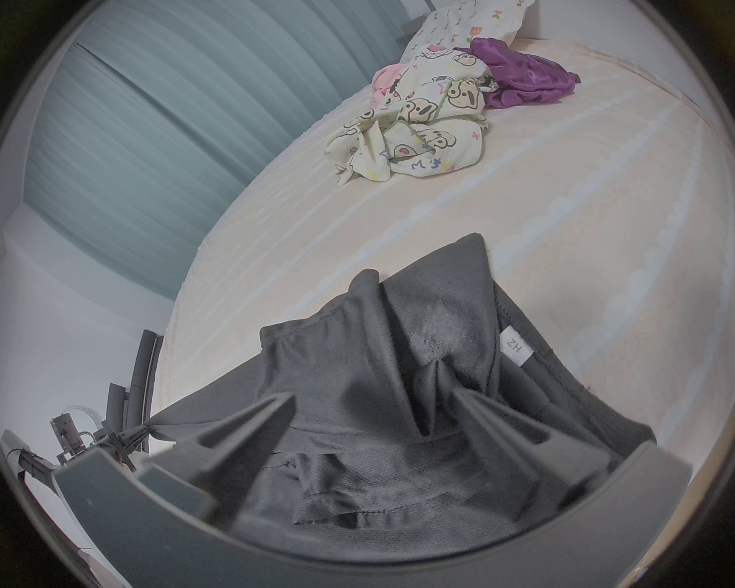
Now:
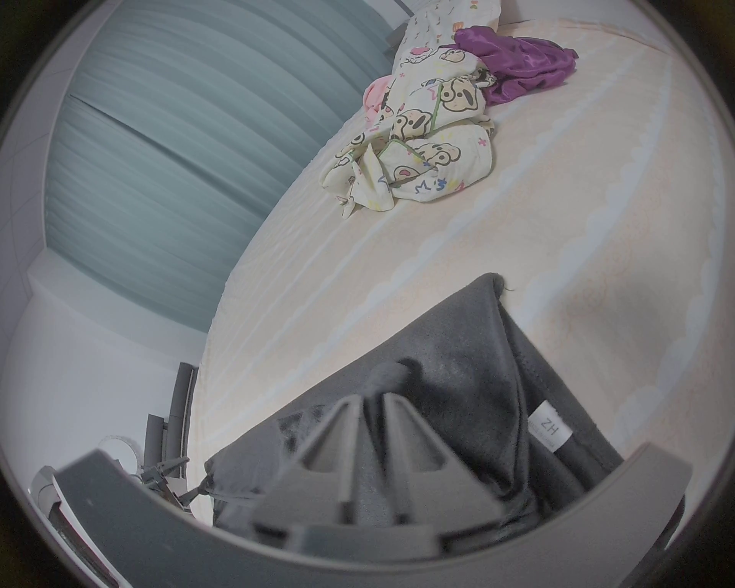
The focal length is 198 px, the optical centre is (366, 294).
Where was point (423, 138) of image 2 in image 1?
[426, 124]
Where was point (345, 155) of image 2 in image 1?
[353, 126]
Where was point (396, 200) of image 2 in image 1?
[393, 173]
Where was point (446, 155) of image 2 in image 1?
[444, 140]
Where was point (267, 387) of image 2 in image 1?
[246, 338]
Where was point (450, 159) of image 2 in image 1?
[447, 144]
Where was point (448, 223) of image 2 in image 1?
[437, 195]
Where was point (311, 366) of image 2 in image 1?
[298, 312]
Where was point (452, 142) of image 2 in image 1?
[450, 132]
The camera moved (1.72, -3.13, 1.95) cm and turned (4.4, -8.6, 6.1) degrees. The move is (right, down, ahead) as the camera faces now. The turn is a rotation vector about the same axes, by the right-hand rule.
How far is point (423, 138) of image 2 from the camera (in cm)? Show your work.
Match in image 1: (426, 124)
Lens distortion: too large to triangulate
Estimated depth ≈ 15.8 cm
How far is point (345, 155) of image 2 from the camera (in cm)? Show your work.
Match in image 1: (353, 126)
Lens distortion: too large to triangulate
Estimated depth ≈ 18.9 cm
